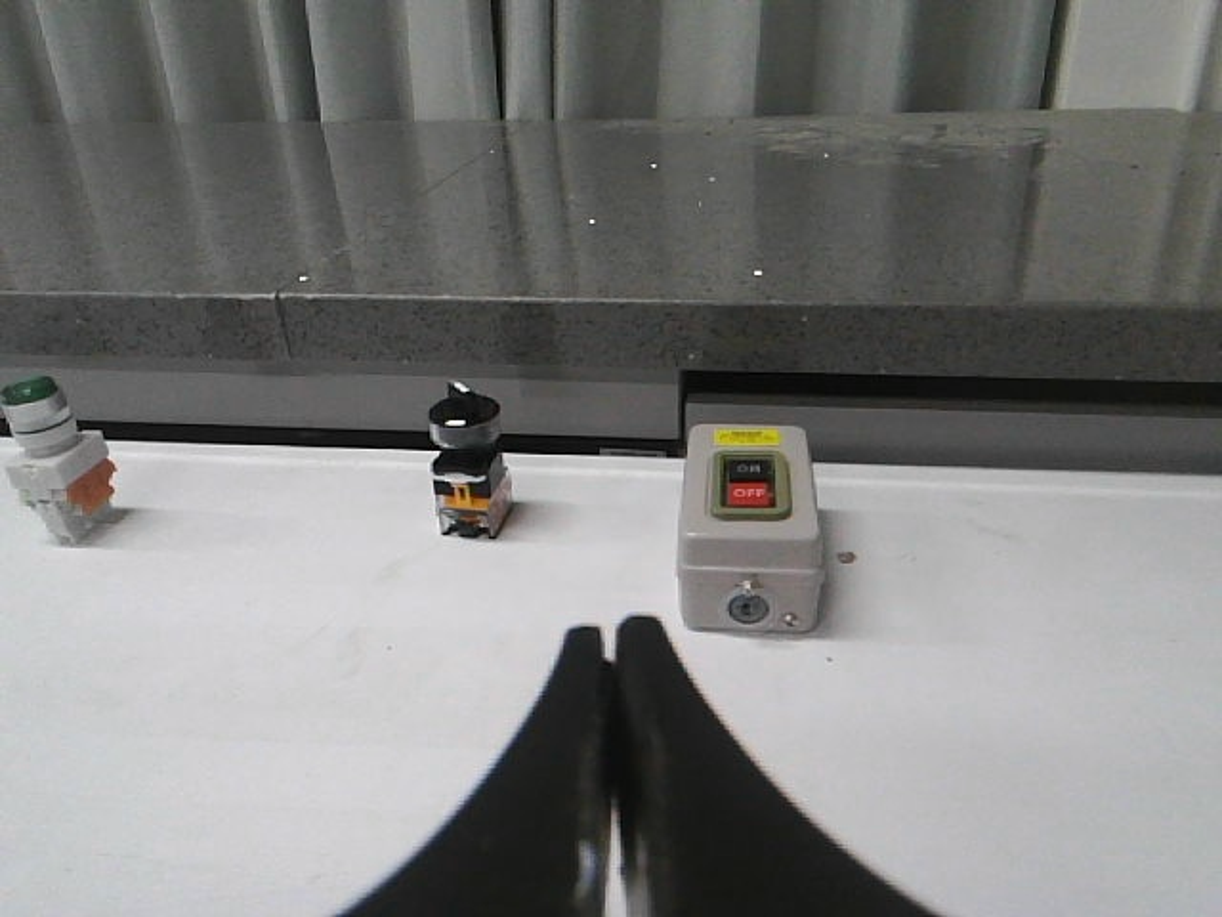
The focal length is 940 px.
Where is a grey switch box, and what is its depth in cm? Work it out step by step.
Location: (751, 524)
Endpoints: (678, 529), (821, 529)
Apparent size = 821 - 678 = 143 px
Physical size ≈ 5.7 cm
Depth = focal length · physical size / apparent size = 940 · 5.7 / 143 = 37.5 cm
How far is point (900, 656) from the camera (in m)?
0.38
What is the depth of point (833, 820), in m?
0.31
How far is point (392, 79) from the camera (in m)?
1.12
